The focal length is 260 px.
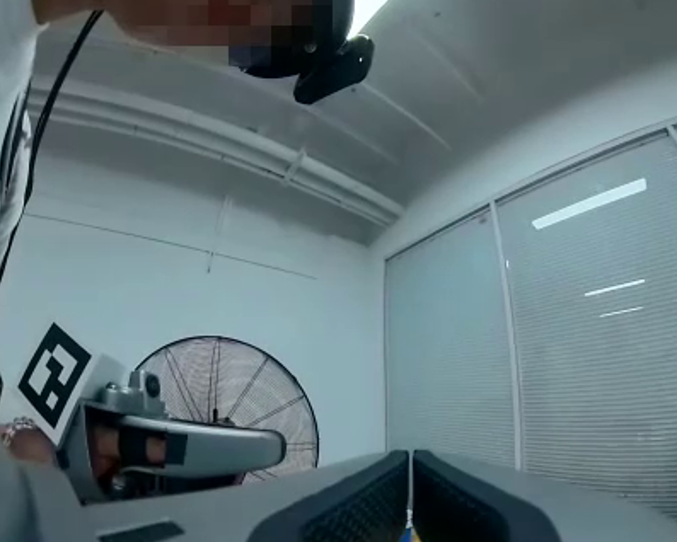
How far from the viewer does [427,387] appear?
152.2 centimetres

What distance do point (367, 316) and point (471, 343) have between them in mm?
1101

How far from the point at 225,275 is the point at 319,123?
1.683 metres

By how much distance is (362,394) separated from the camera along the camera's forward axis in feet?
6.364

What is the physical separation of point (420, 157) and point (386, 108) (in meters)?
0.595

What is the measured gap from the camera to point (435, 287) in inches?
67.94

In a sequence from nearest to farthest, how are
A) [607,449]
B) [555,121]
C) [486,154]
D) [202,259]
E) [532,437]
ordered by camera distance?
[607,449] < [532,437] < [555,121] < [486,154] < [202,259]

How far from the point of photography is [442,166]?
2.032 metres

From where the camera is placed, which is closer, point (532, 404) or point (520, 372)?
point (532, 404)

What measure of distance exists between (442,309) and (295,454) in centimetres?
125.0

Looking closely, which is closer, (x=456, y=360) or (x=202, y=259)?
(x=456, y=360)

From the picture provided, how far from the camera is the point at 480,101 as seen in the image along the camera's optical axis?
1.823m

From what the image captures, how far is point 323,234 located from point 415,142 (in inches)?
52.00

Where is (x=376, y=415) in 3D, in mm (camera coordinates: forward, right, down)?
(1892, 266, 1176)

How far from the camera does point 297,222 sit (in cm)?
241.9

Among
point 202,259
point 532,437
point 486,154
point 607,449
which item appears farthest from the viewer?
point 202,259

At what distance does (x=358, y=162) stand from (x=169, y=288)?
7.139 ft

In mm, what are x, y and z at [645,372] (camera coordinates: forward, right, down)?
(501, 1187, 350)

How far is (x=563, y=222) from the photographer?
1.028 metres

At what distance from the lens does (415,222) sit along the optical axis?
212.8 cm

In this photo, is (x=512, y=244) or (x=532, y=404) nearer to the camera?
(x=532, y=404)

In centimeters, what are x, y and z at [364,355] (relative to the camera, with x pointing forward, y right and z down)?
(211.6, 20.1, 71.5)

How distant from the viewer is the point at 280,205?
7.895ft
